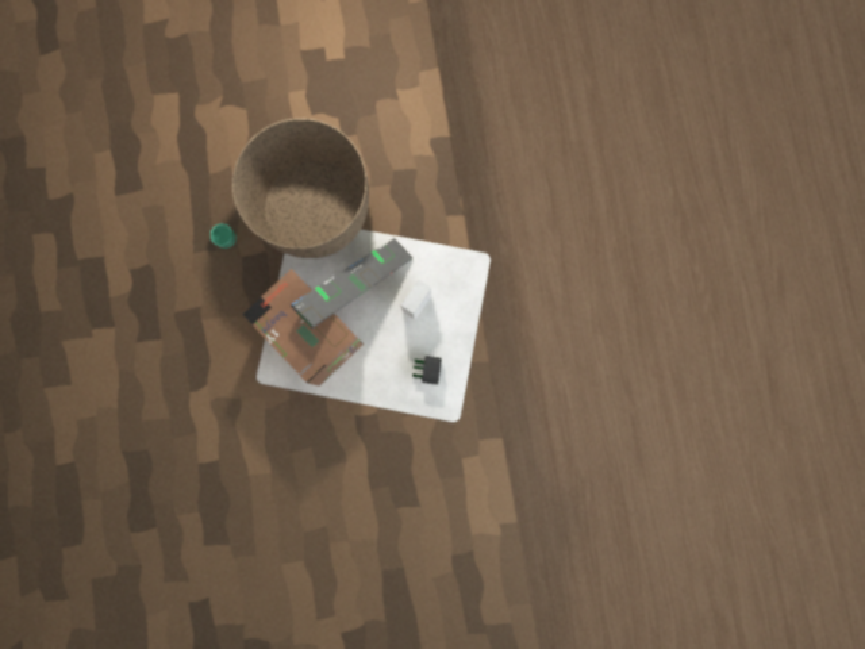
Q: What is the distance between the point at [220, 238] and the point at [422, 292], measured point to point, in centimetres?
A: 34.3
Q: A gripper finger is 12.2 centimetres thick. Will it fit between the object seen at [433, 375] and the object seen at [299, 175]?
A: yes
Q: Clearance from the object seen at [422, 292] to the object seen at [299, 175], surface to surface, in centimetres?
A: 11.7
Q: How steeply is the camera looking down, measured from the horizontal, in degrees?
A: 83
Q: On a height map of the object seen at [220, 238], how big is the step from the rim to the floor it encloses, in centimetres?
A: 1.9
